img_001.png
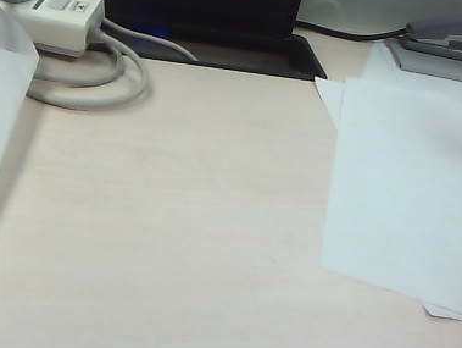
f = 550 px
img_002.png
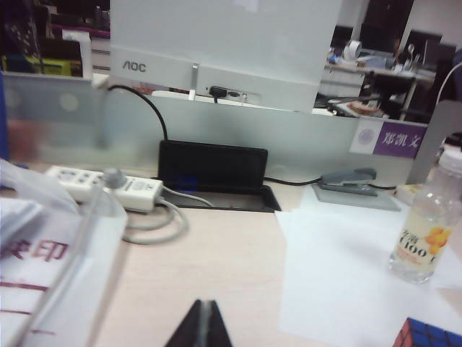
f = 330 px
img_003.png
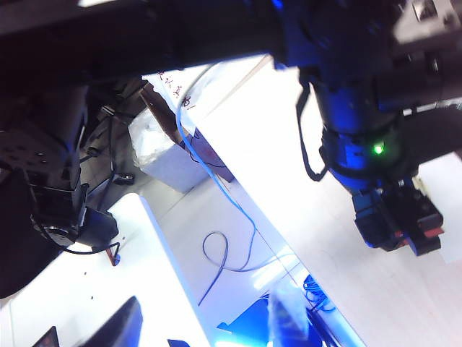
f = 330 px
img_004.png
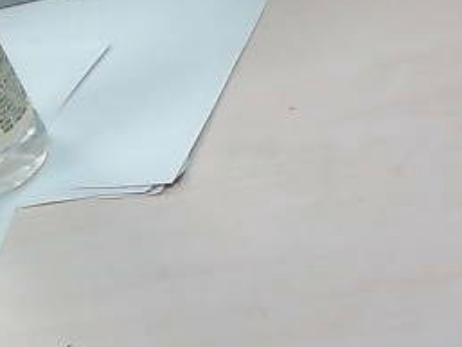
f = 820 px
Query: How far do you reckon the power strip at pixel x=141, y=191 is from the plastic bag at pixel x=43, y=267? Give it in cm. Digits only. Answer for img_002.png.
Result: 20
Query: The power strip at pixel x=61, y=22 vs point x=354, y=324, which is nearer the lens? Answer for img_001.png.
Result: point x=354, y=324
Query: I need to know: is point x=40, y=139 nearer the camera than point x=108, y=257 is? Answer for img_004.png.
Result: no
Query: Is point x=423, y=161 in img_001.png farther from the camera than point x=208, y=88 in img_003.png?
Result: no
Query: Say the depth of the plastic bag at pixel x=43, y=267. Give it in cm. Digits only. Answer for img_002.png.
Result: 38
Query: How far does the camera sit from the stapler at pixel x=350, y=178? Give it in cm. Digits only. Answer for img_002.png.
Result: 75
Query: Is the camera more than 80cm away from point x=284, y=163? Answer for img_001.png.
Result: no
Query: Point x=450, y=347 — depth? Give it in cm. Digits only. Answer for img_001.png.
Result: 33
